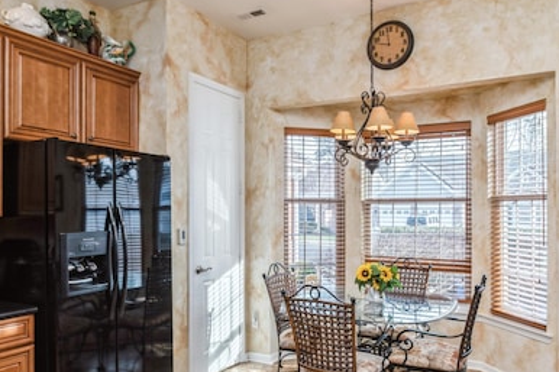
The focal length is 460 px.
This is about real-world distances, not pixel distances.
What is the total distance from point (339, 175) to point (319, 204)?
374mm

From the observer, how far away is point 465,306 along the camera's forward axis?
4.12m

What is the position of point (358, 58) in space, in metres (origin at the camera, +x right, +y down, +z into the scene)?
(0.70, -1.10, 4.08)

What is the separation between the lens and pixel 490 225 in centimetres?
401

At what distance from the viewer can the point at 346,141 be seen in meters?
3.25

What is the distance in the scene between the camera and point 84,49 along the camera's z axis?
3.65 metres

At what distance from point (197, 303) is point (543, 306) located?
9.22 feet

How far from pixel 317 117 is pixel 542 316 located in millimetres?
2780

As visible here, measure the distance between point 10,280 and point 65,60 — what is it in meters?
1.50

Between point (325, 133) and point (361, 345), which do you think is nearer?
point (361, 345)

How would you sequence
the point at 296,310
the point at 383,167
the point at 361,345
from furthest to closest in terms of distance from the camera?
the point at 383,167
the point at 361,345
the point at 296,310

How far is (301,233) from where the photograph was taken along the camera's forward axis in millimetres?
4734

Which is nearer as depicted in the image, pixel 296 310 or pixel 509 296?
pixel 296 310

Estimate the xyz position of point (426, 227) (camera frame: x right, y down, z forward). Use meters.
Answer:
(1.46, 0.42, 4.46)

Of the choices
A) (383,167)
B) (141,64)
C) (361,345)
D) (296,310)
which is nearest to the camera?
(296,310)

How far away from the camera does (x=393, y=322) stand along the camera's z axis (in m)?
2.83

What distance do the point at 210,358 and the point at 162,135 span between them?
6.46ft

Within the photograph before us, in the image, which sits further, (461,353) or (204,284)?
(204,284)

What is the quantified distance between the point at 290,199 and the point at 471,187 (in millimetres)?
1763

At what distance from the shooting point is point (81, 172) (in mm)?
2929

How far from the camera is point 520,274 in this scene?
3662mm

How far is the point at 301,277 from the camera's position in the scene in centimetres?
460

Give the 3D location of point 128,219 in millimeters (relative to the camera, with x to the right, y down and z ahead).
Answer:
(-1017, 234, 3210)
